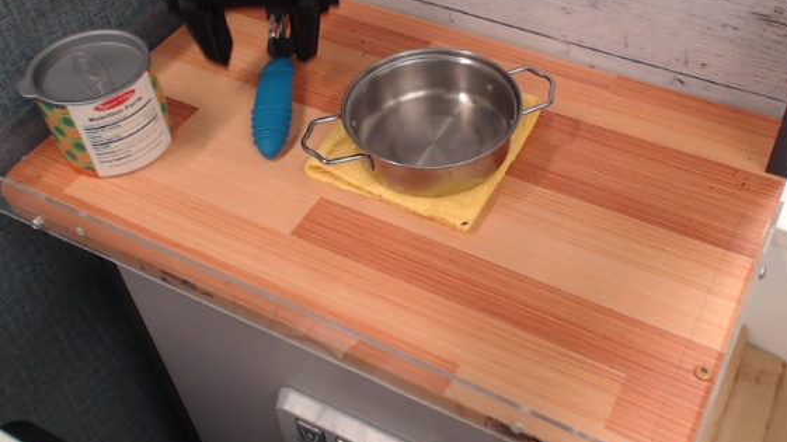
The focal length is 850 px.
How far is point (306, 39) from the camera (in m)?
0.51
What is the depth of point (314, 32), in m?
0.50
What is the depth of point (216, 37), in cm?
51.2
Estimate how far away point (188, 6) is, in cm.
48.5
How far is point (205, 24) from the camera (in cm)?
49.6
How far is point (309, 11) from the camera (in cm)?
49.1
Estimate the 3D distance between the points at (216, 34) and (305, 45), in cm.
5.3
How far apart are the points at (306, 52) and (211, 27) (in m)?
0.06
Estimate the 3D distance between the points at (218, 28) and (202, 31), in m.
0.02
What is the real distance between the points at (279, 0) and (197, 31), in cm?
5.2
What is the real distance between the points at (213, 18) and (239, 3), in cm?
2.5
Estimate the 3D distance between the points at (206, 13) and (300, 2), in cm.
5.5
